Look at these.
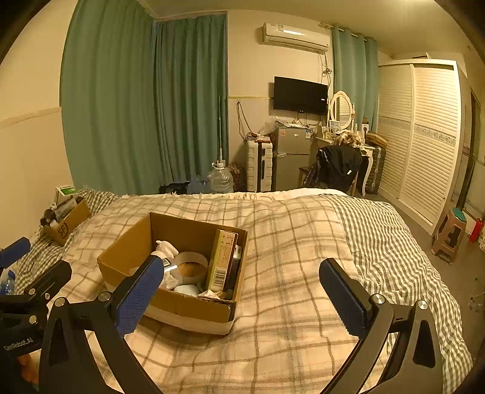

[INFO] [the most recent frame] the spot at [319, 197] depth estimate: 530 mm.
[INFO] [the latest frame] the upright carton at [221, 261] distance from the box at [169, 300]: 110 mm.
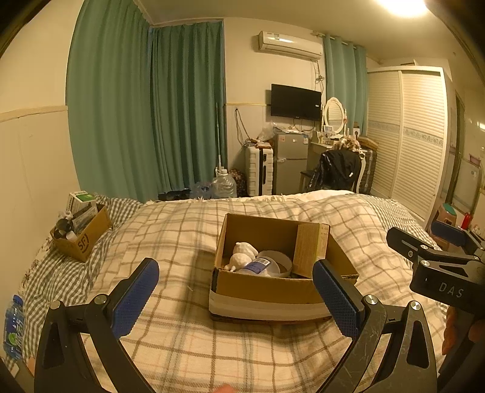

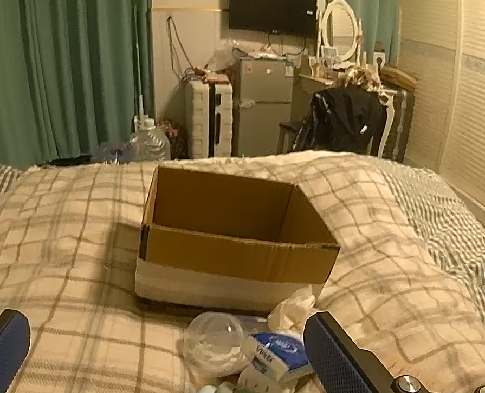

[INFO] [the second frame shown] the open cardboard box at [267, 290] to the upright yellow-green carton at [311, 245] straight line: 151 mm.
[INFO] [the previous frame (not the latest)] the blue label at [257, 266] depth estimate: 299 mm.
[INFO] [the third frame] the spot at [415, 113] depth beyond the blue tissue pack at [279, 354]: 2423 mm.
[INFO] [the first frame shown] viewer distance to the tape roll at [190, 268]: 382 mm.
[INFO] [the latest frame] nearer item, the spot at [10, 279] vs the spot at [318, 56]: The spot at [10, 279].
